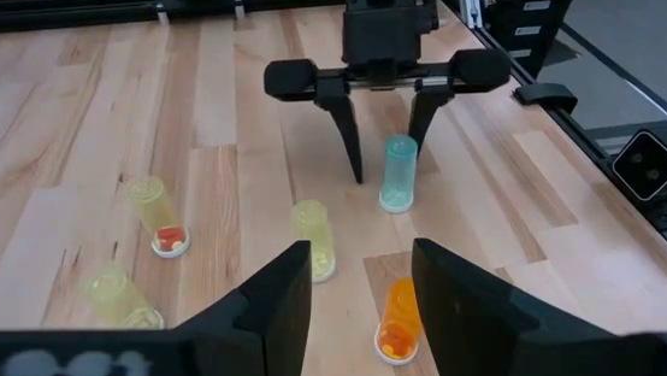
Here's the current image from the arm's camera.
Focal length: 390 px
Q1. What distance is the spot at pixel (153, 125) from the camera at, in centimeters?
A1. About 38.9 centimeters.

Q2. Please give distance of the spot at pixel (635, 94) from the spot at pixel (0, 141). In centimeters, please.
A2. About 241.3 centimeters.

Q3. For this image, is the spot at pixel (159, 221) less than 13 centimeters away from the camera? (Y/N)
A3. N.

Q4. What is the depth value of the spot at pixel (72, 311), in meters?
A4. About 0.254 meters.

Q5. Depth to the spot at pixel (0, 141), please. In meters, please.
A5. About 0.371 meters.

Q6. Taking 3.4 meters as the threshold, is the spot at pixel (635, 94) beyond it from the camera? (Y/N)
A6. N.

